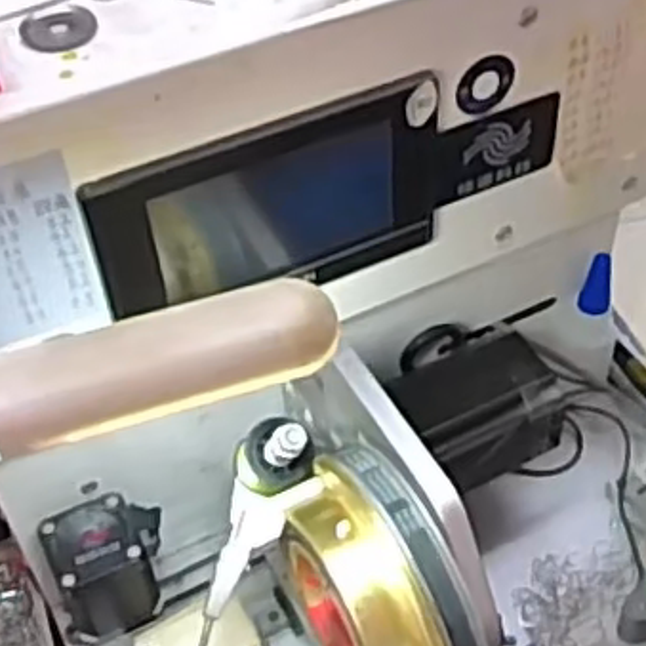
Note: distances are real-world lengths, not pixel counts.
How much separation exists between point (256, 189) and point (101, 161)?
1.150 ft

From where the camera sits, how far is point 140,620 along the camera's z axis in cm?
55.6

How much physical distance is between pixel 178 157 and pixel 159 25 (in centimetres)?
4.4

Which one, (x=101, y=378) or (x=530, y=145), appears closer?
(x=101, y=378)

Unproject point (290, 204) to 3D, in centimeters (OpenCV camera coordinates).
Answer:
(-2.1, -7.9, 74.2)

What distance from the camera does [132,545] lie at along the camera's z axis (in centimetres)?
52.1

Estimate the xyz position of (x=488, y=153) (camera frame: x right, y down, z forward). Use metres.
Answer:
(0.069, -0.070, 0.455)

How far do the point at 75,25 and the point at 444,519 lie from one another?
0.22 meters

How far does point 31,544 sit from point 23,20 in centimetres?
26.8

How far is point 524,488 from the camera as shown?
2.081ft

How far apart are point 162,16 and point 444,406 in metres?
0.26

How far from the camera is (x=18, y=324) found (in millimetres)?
405

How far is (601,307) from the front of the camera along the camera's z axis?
614 millimetres

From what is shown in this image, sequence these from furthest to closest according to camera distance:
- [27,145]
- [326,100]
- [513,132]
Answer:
[513,132]
[326,100]
[27,145]

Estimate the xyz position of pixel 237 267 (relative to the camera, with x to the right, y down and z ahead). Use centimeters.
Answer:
(-3.9, -2.6, 51.6)

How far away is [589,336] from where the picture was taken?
2.079 ft

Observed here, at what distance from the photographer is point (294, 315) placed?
0.876 feet

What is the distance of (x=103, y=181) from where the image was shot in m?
0.38

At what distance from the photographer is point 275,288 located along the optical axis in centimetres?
27.2

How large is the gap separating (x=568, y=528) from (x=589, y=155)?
228 millimetres

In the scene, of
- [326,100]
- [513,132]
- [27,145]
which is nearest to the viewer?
[27,145]

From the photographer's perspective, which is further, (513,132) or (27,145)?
(513,132)

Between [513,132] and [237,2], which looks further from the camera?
[513,132]
